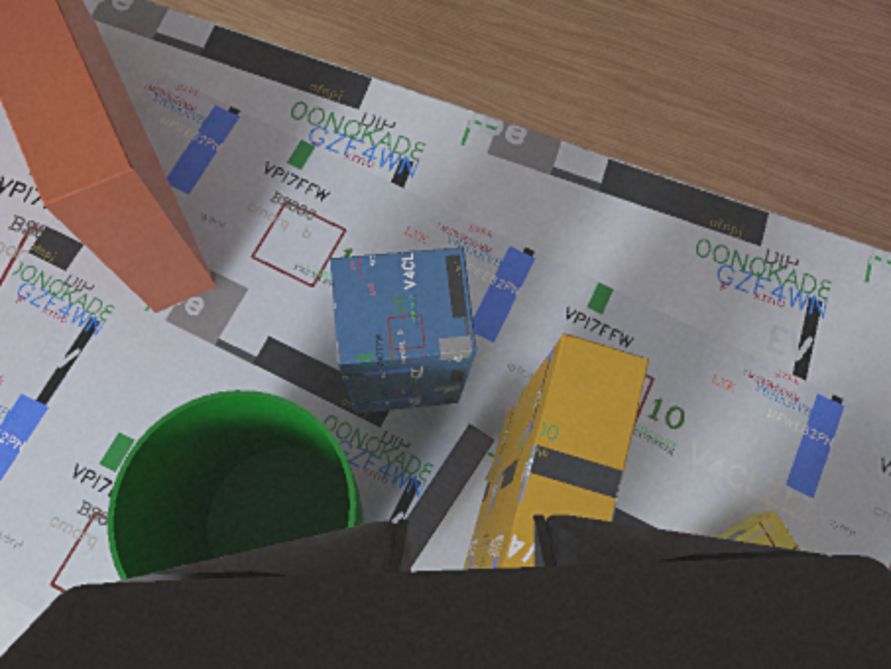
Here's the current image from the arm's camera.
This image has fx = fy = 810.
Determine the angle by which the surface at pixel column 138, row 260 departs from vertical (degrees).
~0 deg
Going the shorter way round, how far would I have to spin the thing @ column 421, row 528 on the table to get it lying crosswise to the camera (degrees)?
~56 deg
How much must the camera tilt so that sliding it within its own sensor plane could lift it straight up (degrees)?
~75 deg
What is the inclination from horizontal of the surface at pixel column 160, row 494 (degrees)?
~88 deg
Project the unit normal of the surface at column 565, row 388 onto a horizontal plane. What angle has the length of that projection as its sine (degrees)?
~0 deg
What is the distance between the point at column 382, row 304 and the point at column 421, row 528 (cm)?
~12.3 centimeters
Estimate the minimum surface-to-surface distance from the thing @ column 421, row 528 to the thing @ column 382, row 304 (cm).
~1.7 centimeters
